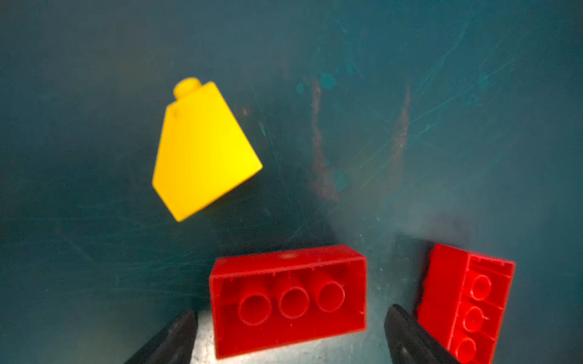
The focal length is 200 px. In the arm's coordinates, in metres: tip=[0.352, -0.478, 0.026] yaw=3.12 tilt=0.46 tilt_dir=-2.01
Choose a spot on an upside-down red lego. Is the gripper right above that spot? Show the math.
Upside-down red lego: at (288, 299)
Going straight down, the gripper lands at: (285, 317)
Gap right in the picture ≈ 0.000 m
Gap up in the picture ≈ 0.011 m
Picture right, in the arm's axes = (cos(yaw), sin(yaw)) = (cos(3.12), sin(3.12)) = (-1.000, 0.022)
Picture up, in the arm's axes = (-sin(yaw), cos(yaw)) = (-0.022, -1.000)
Move = gap right · picture right + gap up · picture up = 0.000 · (-1.000, 0.022) + 0.011 · (-0.022, -1.000) = (0.000, -0.011) m
Goal = tip + move = (0.352, -0.478) + (0.000, -0.011) = (0.352, -0.489) m
Distance to move = √(0.000² + (-0.011)²) = 0.011 m
Lined up (within 0.02 m)? 0.011 < 0.02, so yes
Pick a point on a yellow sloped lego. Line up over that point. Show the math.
Yellow sloped lego: at (202, 151)
Going straight down, the gripper lands at: (285, 317)
Gap right in the picture ≈ -0.031 m
Gap up in the picture ≈ 0.066 m
Picture right, in the arm's axes = (cos(yaw), sin(yaw)) = (cos(3.12), sin(3.12)) = (-1.000, 0.022)
Picture up, in the arm's axes = (-sin(yaw), cos(yaw)) = (-0.022, -1.000)
Move = gap right · picture right + gap up · picture up = -0.031 · (-1.000, 0.022) + 0.066 · (-0.022, -1.000) = (0.030, -0.067) m
Goal = tip + move = (0.352, -0.478) + (0.030, -0.067) = (0.382, -0.545) m
Distance to move = √(0.030² + (-0.067)²) = 0.073 m
Already lined up (within 0.02 m)? 0.073 ≥ 0.02, so no
